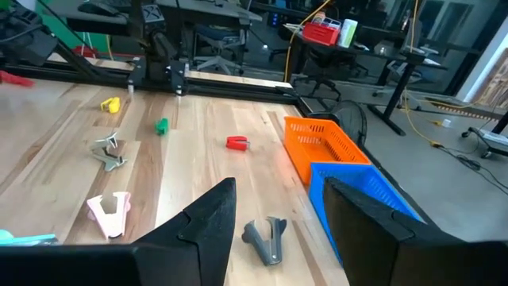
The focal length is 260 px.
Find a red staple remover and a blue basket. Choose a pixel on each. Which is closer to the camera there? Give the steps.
Red staple remover: at (236, 142), depth ≈ 47.8 cm
Blue basket: at (360, 175), depth ≈ 41.8 cm
Compare the depths: 41.8 < 47.8
Closer to the camera: blue basket
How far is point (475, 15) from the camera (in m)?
4.049
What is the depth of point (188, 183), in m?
0.383
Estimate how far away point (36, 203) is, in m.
0.302
